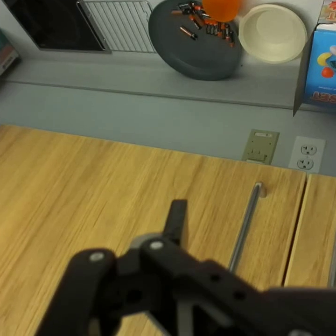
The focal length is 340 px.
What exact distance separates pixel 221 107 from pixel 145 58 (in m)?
0.305

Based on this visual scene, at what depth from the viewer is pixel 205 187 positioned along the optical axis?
35.5 centimetres

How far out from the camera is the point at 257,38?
0.805m

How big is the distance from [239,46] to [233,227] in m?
0.656

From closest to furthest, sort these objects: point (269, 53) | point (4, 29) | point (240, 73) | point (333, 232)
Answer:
point (333, 232), point (269, 53), point (240, 73), point (4, 29)

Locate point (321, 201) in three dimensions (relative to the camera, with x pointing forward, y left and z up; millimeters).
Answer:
(309, -145, -32)

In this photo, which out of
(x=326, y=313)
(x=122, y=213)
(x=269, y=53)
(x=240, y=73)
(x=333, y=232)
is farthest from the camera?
(x=240, y=73)

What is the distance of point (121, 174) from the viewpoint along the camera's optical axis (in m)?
0.406

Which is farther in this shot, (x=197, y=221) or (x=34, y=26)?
(x=34, y=26)

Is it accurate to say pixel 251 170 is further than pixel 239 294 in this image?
Yes

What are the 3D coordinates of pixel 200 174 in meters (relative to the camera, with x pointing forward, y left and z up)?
(0.367, -0.036, -0.007)

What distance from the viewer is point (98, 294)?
95 millimetres

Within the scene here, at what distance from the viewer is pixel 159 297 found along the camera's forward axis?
0.389 ft

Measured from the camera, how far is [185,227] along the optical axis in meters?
0.138

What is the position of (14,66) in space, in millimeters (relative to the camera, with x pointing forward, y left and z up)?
(1370, 568, 383)

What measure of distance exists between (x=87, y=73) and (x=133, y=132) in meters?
0.357

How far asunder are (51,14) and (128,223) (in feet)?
3.054

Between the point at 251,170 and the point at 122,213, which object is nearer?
the point at 251,170

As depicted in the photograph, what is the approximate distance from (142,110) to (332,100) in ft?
1.782

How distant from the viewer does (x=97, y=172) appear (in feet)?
1.383

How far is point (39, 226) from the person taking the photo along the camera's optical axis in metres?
0.406

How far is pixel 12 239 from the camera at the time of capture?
0.408 m

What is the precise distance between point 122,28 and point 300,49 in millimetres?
507
